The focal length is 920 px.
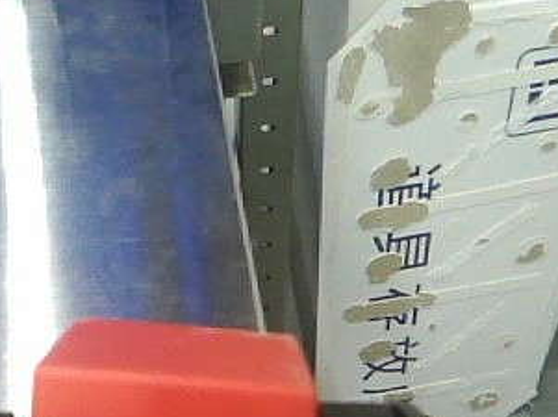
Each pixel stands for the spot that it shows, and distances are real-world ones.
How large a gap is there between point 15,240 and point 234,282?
0.094m

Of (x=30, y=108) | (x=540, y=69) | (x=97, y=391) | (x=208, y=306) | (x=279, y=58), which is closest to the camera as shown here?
(x=97, y=391)

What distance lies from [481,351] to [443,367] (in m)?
0.047

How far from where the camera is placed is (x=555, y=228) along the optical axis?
3.386 ft

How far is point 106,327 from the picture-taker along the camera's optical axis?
0.118m

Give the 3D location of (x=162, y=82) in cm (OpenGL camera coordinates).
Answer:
(-5.7, 6.2, -44.9)

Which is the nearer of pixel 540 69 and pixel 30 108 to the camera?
pixel 30 108

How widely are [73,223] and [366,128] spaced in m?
0.525

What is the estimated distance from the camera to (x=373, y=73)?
834 millimetres

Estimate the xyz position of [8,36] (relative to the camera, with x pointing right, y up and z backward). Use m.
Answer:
(-0.143, 0.092, -0.478)

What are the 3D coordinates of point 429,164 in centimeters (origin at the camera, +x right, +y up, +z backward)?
(14.4, 4.3, -92.0)

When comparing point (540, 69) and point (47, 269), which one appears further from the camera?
point (540, 69)

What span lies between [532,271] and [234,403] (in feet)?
3.317

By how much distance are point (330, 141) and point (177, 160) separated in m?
0.475

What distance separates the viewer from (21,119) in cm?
42.9

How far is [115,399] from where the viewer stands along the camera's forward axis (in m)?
0.099

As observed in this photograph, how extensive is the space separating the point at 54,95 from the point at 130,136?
5.1cm

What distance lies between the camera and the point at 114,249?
37.1cm

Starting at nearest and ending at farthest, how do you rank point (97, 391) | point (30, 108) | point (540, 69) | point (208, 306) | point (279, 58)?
point (97, 391) < point (208, 306) < point (30, 108) < point (279, 58) < point (540, 69)

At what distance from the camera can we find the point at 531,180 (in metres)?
0.973

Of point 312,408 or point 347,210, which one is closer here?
point 312,408

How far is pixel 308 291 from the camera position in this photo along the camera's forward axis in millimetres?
1040

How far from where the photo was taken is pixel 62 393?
98 mm
